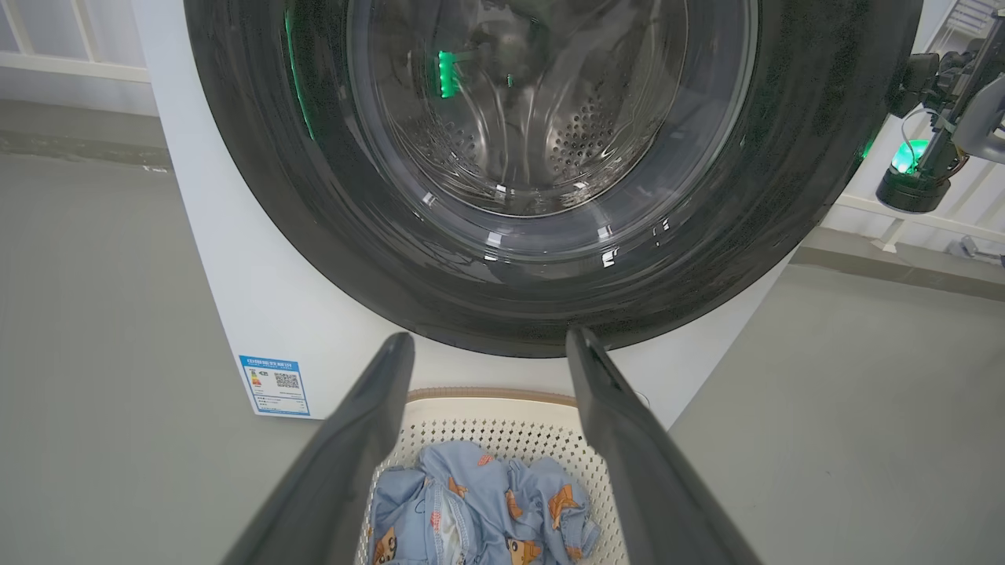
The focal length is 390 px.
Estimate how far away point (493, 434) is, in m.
0.479
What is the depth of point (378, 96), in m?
0.301
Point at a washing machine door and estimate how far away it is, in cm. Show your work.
Position in the image: (369, 251)
Edge pixels: (244, 178), (849, 178)
Size in pixels = 849 - 244 = 605 px
Real size ≈ 46.0 cm
Distance from the camera = focal length * real size / size in pixels = 390 * 46.0 / 605 = 29.7 cm
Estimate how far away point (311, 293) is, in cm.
38.0
